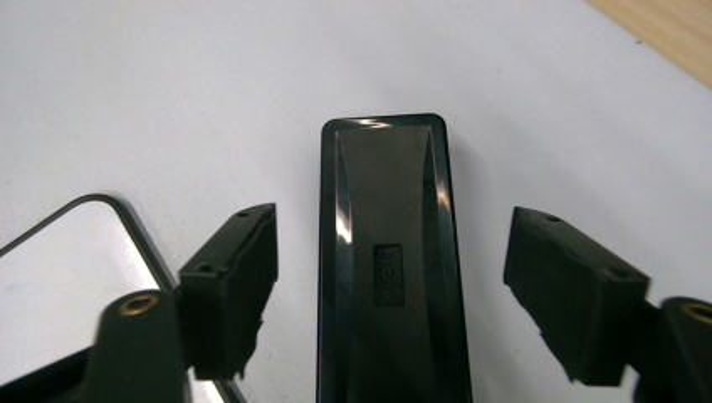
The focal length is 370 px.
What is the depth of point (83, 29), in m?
0.216
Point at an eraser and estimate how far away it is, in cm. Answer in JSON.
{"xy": [387, 271], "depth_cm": 12.5}
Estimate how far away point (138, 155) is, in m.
0.184
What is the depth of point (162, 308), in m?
0.063
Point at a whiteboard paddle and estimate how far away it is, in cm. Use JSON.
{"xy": [68, 277], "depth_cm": 16.3}
